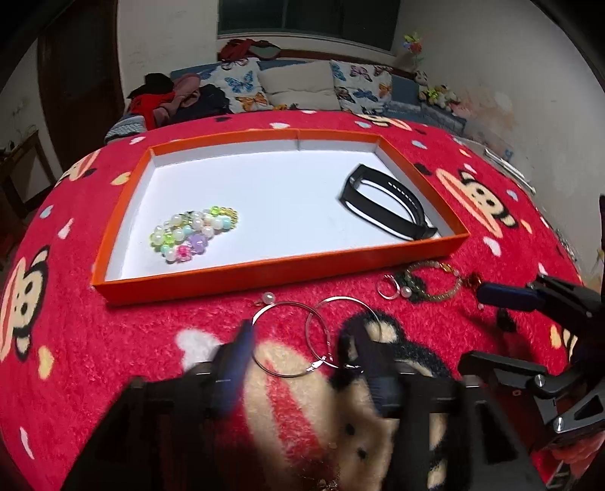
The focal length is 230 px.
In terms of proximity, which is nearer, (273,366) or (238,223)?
(273,366)

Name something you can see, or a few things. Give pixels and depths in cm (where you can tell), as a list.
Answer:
- pastel bead bracelet (195,232)
- small pearl earring (267,298): 14.7 cm
- black wristband (386,207)
- orange tray (280,266): 13.7 cm

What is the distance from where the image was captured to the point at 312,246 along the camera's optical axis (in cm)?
17.9

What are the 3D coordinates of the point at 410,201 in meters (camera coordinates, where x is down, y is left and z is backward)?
(-0.063, -0.109, -0.212)

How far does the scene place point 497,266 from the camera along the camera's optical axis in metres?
0.197

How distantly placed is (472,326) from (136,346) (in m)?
0.250

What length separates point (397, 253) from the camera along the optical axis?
0.521 feet

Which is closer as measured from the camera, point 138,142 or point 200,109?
point 138,142

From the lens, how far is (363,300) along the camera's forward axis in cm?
15.6

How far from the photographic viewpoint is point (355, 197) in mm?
198

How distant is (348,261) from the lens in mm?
152

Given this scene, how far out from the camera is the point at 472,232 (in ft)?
0.744

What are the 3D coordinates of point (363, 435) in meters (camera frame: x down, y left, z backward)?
(0.097, -0.034, -0.101)

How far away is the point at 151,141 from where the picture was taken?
0.966 ft

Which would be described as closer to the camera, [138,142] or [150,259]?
[150,259]

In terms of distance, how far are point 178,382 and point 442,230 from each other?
24.1 cm

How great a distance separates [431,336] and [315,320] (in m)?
0.085

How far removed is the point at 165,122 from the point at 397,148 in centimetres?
125.2
